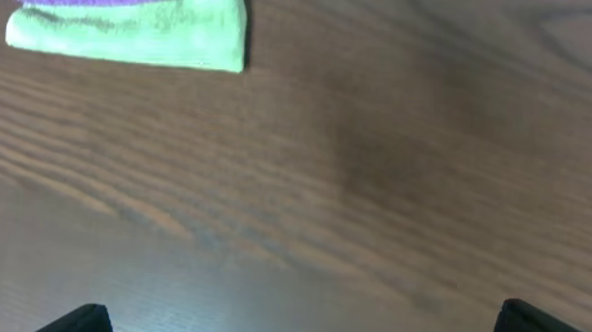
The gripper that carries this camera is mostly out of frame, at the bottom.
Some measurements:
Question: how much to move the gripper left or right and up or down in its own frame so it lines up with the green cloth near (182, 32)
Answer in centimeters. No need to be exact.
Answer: 8 centimeters to the left, then 3 centimeters up.

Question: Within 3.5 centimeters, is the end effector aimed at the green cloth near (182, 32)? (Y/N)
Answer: N.

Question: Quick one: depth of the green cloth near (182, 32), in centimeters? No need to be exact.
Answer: 30 centimeters.

